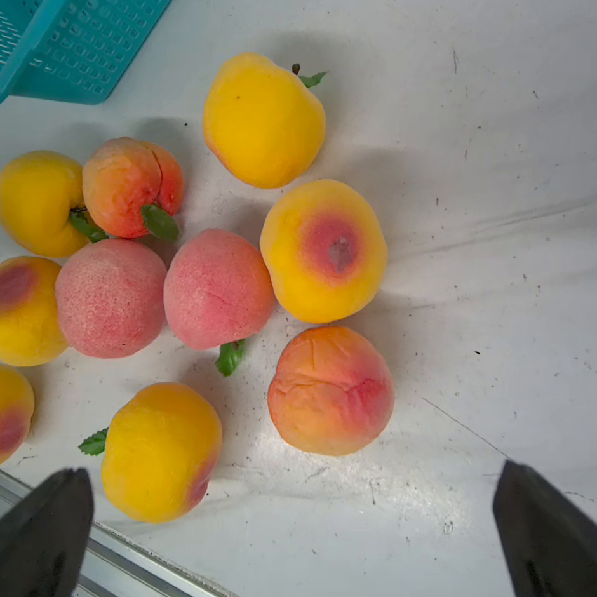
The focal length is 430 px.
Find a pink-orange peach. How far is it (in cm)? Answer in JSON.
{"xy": [218, 283], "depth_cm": 25.3}
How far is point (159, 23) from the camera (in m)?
0.360
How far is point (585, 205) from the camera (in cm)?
24.3
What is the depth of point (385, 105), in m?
0.289
